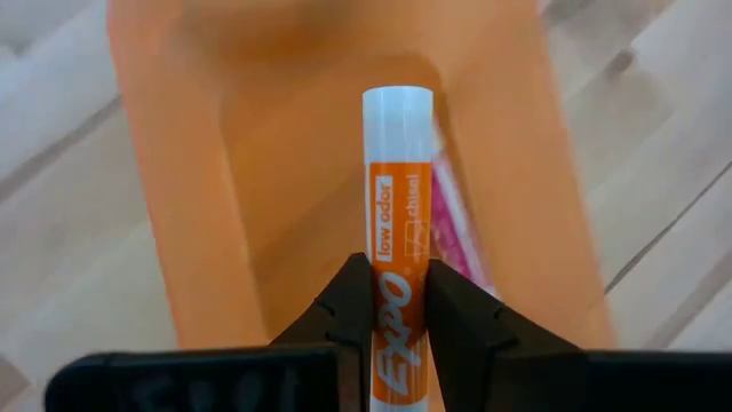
Question: From the camera, how far is the pink marker at column 459, row 229? (Unit: inches)
Answer: 6.4 inches

Question: From the camera, how far is the orange-and-white capped marker at column 398, row 218? (Unit: inches)
Answer: 3.7 inches

Question: From the camera, how far is the spot at pixel column 618, row 198? (Unit: inches)
Answer: 7.6 inches

Question: From the camera, how far is the spot at pixel column 630, row 88? (Unit: inches)
Answer: 7.7 inches

Question: From the camera, how far is the spot at pixel column 74, row 327? (Unit: inches)
Answer: 6.3 inches

Question: From the camera, how far is the spot at pixel column 620, row 224? (Unit: inches)
Answer: 7.5 inches

Question: What's the range from the camera to the spot at pixel column 678, row 147? (Unit: inches)
Answer: 7.8 inches

Question: How far off is the orange-and-white capped marker at column 398, row 218 from the pink marker at column 459, row 229? (Unit: inches)
Answer: 3.0 inches

